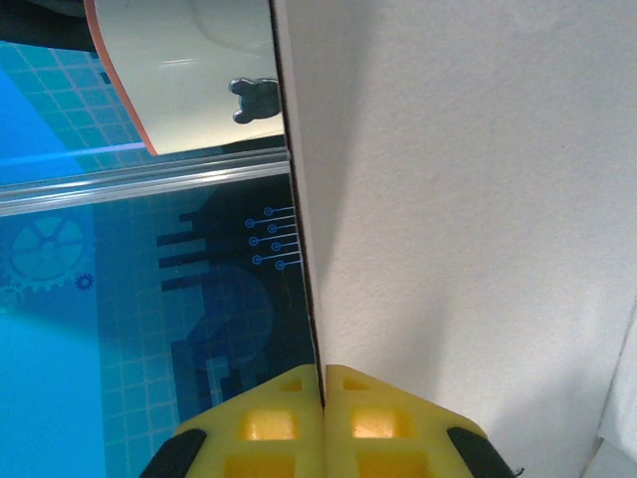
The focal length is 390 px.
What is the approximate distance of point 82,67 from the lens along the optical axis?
1.661 feet

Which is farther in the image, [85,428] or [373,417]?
[85,428]

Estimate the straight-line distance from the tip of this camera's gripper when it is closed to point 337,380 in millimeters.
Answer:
13

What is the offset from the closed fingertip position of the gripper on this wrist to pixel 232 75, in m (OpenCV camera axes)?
(-0.055, -0.137, 0.143)

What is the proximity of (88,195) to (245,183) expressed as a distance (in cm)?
28.3

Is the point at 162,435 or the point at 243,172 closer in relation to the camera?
the point at 162,435

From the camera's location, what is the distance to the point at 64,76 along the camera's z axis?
512 mm

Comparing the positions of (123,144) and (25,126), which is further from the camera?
(123,144)

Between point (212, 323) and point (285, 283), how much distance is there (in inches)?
5.59

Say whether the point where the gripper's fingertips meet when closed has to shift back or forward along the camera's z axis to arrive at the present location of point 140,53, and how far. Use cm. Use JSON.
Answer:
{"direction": "forward", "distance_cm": 11.4}

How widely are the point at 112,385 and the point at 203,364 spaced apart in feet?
0.464

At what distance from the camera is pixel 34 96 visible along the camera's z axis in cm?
53.0

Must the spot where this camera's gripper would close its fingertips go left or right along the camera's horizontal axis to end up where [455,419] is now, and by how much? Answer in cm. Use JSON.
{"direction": "right", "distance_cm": 2.2}

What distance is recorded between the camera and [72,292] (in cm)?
65.4

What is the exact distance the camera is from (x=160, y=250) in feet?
2.288

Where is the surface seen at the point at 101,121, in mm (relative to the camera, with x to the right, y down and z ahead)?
(-340, -188, 600)

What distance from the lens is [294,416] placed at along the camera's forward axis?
71 mm

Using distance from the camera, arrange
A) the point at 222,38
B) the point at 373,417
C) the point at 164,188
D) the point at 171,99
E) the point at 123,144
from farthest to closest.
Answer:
the point at 164,188 > the point at 123,144 > the point at 171,99 > the point at 222,38 > the point at 373,417

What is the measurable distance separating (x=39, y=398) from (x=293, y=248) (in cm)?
46.5

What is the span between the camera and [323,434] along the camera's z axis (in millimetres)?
63

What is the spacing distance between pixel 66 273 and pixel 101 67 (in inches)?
13.95

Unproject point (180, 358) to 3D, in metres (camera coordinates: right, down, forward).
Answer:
(-0.228, 0.188, 0.635)

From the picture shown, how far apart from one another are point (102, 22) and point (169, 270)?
0.539 meters

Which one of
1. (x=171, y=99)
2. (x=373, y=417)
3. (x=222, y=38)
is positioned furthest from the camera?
(x=171, y=99)

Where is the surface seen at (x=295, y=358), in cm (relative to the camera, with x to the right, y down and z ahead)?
(-4.2, 19.4, 65.7)

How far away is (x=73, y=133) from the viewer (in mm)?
607

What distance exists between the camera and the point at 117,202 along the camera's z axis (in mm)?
722
